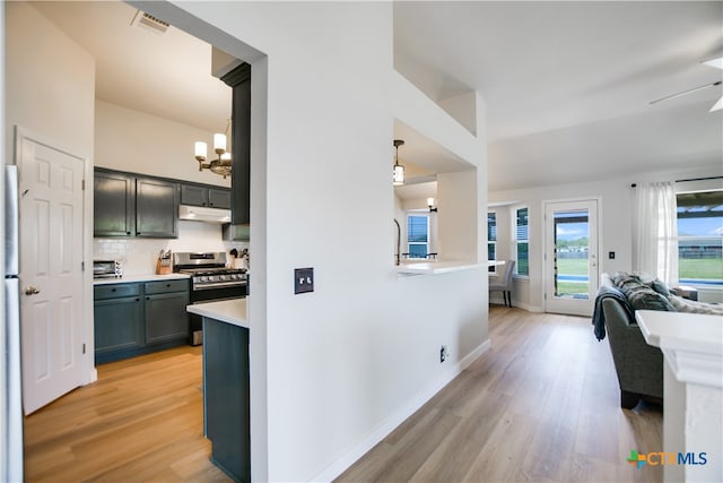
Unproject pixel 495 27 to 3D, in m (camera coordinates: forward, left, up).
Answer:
(2.61, -1.07, 1.71)

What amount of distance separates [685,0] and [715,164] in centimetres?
390

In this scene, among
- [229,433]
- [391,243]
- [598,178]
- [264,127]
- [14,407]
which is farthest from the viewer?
[598,178]

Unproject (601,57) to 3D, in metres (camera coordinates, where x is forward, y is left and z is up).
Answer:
(3.05, -2.25, 1.73)

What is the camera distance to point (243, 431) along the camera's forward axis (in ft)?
5.70

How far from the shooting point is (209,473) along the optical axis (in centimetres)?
185

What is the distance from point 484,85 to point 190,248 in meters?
4.47

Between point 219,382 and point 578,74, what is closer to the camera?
point 219,382

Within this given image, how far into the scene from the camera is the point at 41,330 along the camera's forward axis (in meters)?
2.65

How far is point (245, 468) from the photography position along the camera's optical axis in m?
1.74

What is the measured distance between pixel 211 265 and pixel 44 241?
7.69 feet

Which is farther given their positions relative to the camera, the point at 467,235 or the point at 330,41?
the point at 467,235

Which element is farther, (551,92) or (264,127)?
(551,92)

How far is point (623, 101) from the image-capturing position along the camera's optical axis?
158 inches

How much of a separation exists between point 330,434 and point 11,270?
61.4 inches

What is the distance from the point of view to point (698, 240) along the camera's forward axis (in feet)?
16.4

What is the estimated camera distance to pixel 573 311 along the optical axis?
5973 mm

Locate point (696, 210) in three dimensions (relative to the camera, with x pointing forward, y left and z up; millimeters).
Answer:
(5078, -5226, 476)

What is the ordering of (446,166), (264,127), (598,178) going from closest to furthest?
(264,127), (446,166), (598,178)

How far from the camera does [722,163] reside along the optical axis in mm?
4785

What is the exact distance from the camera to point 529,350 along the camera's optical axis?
4.01 metres

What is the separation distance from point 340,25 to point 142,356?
13.4 feet

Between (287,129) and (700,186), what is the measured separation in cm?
646
